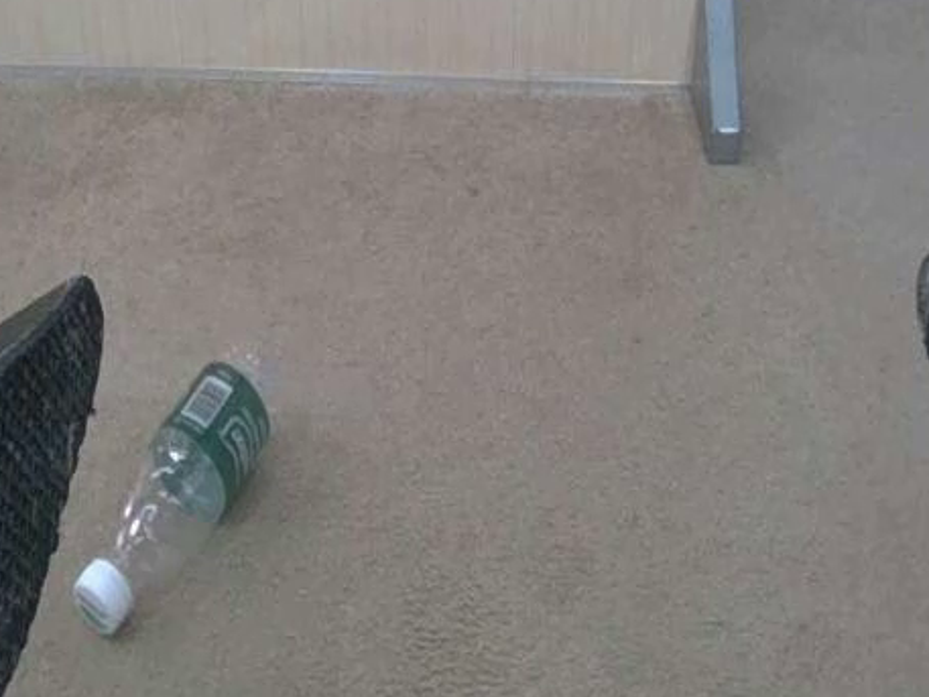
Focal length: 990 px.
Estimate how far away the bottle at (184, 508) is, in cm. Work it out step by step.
Physical size ≈ 5.3 cm
Edge pixels: (137, 482), (213, 525)
Apparent size = sqrt((213 - 137)^2 + (525 - 482)^2) = 87 px
Depth = focal length * physical size / apparent size = 990 * 5.3 / 87 = 60.3 cm
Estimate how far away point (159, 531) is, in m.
0.611
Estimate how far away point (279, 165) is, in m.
0.972
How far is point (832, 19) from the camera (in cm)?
120.9
